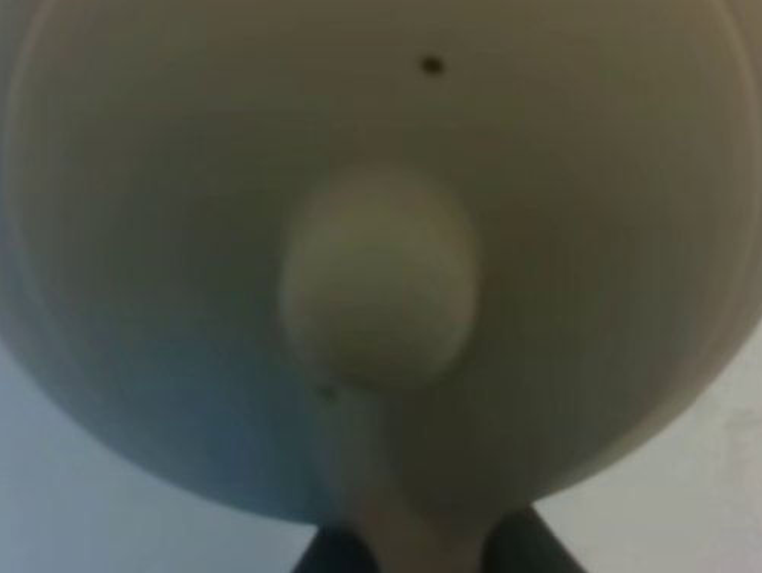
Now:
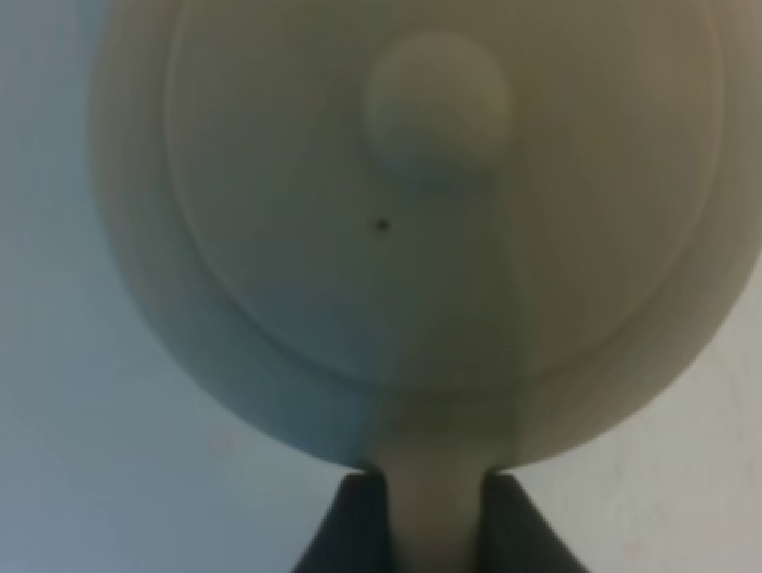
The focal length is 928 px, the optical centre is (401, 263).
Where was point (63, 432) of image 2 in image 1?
out of view
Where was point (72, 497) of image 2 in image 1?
out of view
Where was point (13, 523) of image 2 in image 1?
out of view
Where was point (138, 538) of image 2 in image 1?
out of view
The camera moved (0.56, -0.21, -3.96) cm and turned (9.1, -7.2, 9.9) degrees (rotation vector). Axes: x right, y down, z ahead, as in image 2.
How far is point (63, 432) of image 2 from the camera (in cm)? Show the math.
In image 1: out of view, so can't triangulate
Estimated depth ≈ 20.5 cm
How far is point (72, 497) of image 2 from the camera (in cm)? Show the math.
In image 1: out of view, so can't triangulate
Estimated depth ≈ 21.1 cm
